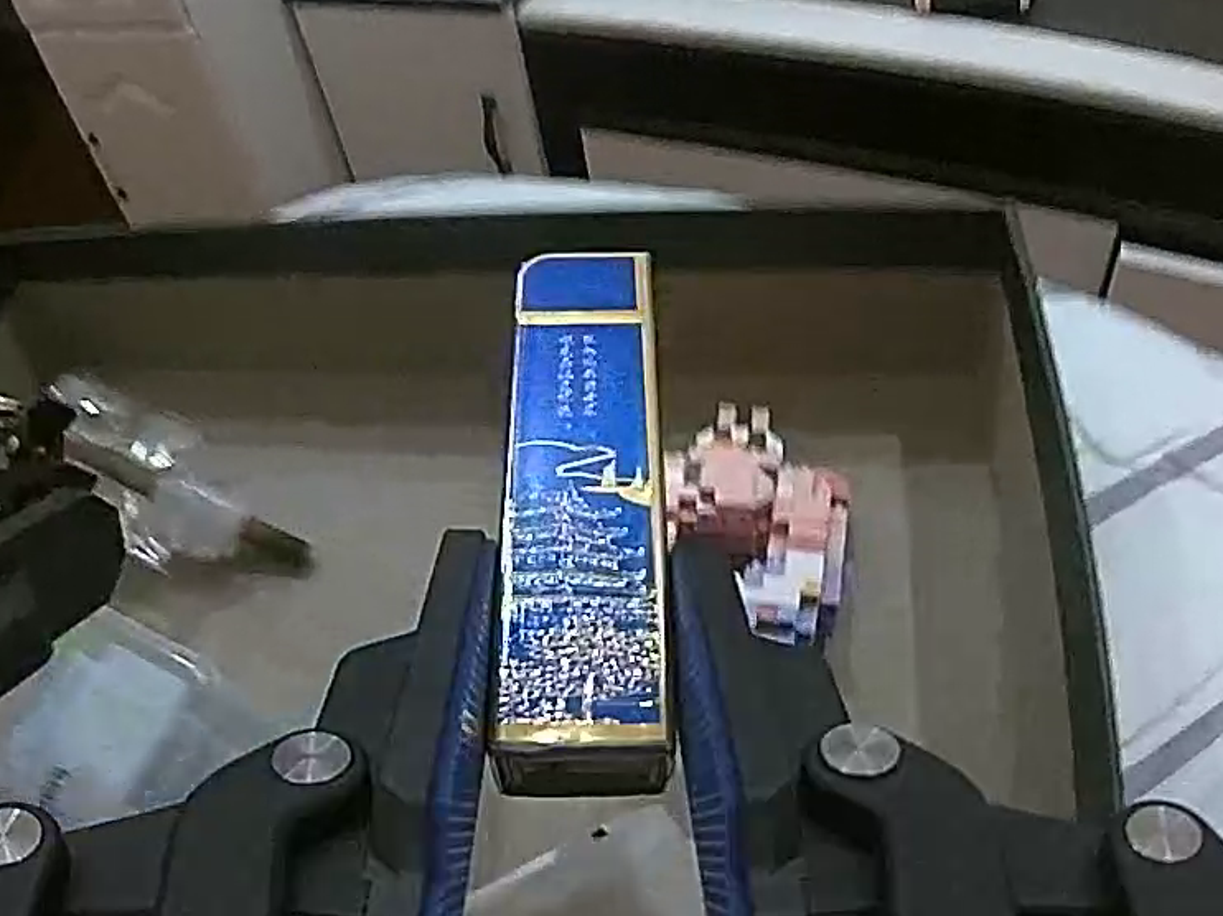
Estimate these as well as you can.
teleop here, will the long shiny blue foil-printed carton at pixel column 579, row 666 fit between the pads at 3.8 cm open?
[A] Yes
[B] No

[A] Yes

